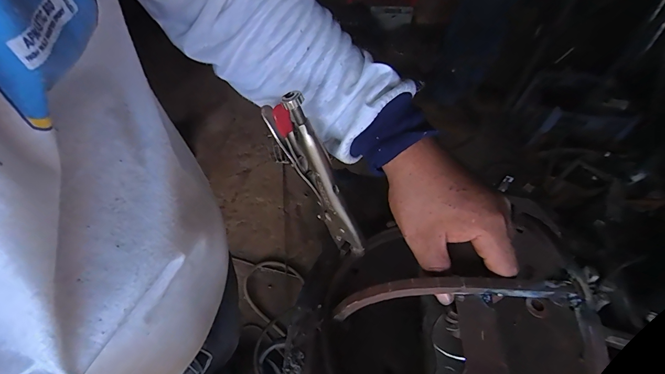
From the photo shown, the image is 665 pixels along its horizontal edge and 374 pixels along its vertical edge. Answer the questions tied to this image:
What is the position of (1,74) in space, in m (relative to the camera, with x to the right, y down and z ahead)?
(-0.123, -0.042, 0.133)

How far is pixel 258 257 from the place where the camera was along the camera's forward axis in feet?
4.256

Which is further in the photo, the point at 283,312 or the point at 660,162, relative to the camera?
the point at 660,162

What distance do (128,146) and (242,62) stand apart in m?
0.122

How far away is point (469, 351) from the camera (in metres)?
0.242

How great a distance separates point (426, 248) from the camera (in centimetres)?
26.8

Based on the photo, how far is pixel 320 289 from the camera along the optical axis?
0.368 m

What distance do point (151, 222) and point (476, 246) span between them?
8.79 inches

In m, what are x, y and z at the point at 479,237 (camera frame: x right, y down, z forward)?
(0.106, 0.036, 0.258)

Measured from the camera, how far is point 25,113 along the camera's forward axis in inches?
5.62

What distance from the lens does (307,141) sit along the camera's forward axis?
26.4 cm

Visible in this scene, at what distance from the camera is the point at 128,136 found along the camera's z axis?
8.45 inches

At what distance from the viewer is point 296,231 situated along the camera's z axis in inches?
55.02

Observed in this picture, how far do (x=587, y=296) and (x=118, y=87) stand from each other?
346 millimetres

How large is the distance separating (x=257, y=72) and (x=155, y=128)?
9.8 centimetres

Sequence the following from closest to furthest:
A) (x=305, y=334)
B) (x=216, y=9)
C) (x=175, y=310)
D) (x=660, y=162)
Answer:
1. (x=175, y=310)
2. (x=216, y=9)
3. (x=305, y=334)
4. (x=660, y=162)

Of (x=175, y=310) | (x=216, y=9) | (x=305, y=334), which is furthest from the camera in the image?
(x=305, y=334)

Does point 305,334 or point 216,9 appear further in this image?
point 305,334

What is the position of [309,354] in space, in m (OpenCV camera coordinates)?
(-0.022, 0.159, 0.337)

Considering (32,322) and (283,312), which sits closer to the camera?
(32,322)

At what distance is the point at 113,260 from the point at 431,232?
0.206 metres

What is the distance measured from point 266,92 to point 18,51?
185 mm

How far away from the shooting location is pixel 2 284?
142 mm
